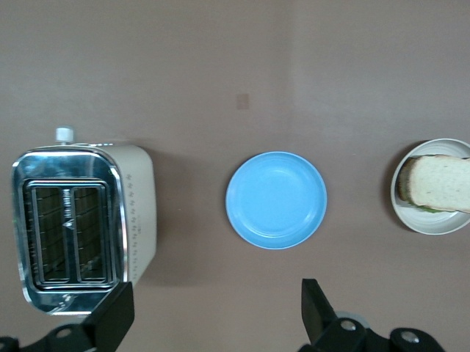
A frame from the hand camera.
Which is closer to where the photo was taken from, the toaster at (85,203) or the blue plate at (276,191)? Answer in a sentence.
The toaster at (85,203) and the blue plate at (276,191) differ in depth, and the closer of them is the toaster.
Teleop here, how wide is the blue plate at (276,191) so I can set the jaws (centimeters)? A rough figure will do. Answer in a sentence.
For the blue plate at (276,191), the width is 20 centimeters.
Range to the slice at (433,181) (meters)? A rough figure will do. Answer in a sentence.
In this image, the depth of the slice at (433,181) is roughly 0.53 meters.
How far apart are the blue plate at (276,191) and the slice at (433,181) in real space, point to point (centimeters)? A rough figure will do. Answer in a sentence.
The direct distance between the blue plate at (276,191) and the slice at (433,181) works out to 30 centimeters.
